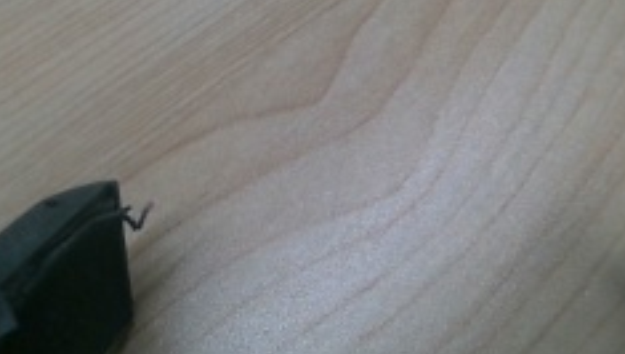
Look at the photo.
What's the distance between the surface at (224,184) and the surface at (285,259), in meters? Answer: About 0.019 m.
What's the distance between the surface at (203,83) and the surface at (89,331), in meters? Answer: About 0.059 m.
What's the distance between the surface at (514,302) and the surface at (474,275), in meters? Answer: About 0.008 m.
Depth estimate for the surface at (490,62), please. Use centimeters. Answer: About 12.0 cm.
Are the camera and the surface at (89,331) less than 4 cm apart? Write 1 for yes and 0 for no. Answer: 0
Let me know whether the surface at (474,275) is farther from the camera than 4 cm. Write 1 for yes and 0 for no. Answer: 1
